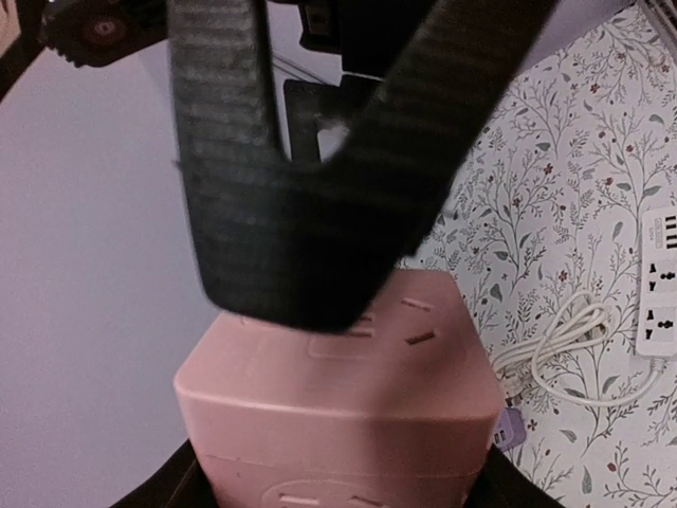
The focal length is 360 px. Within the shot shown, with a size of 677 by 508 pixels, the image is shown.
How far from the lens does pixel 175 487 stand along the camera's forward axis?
0.058 meters

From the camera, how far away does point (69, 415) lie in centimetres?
46.9

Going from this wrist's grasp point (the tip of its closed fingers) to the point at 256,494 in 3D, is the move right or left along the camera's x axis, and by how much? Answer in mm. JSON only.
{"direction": "left", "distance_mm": 17}

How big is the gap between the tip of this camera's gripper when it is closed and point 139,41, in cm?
14.1

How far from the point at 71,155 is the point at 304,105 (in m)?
0.679

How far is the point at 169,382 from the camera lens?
574 millimetres

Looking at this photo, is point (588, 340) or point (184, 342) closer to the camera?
point (588, 340)

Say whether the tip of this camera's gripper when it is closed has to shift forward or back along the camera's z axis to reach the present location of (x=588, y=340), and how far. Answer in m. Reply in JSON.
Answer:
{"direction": "forward", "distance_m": 0.247}

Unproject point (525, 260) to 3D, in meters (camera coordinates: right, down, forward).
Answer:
(0.274, 0.017, 0.472)

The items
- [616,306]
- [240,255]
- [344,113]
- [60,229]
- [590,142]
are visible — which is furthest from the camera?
[60,229]

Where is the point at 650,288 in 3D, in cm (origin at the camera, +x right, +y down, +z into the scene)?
(31.9, 4.0, 26.8)

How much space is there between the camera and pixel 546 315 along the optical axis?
40.7 cm

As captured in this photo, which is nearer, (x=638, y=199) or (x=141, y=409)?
(x=638, y=199)

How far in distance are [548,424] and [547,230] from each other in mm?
264

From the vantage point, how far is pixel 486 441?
52 millimetres

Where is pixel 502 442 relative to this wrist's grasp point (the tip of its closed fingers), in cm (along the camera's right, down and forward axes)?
(19.8, 17.7, 26.2)

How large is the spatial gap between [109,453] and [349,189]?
0.710 m

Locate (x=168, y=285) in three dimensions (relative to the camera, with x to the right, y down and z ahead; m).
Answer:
(-0.306, 0.067, 0.616)

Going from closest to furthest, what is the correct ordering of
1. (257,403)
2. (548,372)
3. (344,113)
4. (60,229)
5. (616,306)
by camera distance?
(257,403) < (344,113) < (616,306) < (548,372) < (60,229)

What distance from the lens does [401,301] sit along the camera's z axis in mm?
88

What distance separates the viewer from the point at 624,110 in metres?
0.372

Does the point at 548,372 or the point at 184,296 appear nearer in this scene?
the point at 548,372

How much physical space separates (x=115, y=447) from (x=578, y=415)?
2.316 ft

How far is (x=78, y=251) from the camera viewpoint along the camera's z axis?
54.5 centimetres

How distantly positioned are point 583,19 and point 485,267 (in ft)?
1.711

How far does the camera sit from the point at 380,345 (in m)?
0.070

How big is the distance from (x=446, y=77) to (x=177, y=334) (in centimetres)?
66.8
